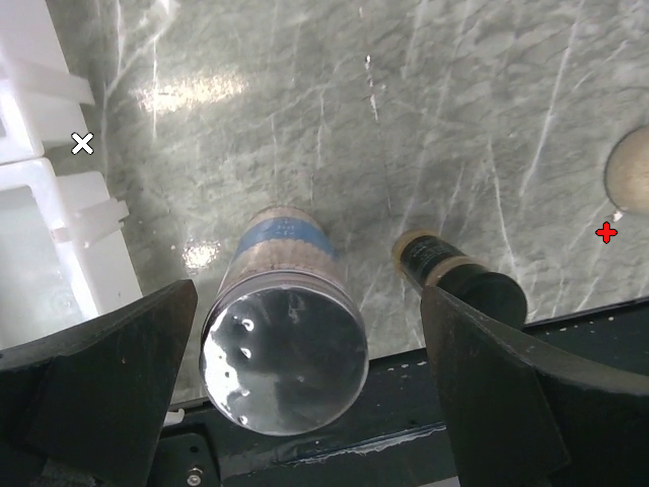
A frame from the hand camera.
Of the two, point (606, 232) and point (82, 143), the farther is point (606, 232).
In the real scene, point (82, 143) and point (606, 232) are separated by 373 millimeters, point to point.
